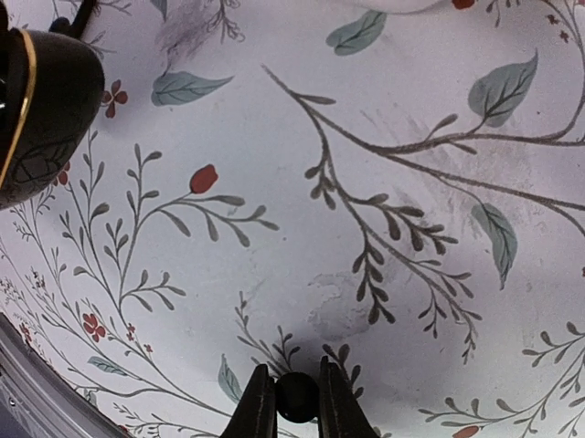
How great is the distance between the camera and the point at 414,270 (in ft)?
0.276

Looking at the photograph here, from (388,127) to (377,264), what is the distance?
39 millimetres

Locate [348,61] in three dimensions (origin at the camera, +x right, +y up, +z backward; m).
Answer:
(0.016, 0.045, -0.081)

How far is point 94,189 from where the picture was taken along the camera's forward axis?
110 mm

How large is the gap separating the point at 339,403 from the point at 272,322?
1.45 inches

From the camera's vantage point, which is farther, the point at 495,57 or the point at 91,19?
the point at 91,19

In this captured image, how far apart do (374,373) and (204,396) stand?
0.069 meters

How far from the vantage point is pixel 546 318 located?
7.5 centimetres

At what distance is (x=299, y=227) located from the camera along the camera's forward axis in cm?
9.1

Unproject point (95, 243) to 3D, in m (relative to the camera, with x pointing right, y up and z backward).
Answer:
(-0.083, -0.011, -0.113)

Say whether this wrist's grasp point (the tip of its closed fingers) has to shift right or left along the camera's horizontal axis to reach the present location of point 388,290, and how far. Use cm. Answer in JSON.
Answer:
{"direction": "right", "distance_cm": 2.6}

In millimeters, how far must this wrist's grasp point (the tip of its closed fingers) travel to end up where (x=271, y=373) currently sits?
12

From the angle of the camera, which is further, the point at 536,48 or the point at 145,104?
the point at 145,104

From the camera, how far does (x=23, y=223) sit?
0.129 metres

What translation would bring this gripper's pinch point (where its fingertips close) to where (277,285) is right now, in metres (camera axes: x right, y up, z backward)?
(-0.006, 0.031, -0.001)

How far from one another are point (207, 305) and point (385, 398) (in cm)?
6.9

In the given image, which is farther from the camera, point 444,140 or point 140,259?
point 140,259

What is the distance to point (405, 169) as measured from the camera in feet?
0.267

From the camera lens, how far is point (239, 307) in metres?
0.099

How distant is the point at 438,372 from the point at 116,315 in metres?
0.128

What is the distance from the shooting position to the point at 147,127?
0.327ft

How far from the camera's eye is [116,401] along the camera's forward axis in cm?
12.7

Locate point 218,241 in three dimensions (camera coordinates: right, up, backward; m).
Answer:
(-0.024, -0.008, -0.098)

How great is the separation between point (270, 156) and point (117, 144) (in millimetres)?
63

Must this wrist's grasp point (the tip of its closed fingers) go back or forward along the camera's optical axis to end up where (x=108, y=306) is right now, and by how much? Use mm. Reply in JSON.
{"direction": "forward", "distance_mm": 23}
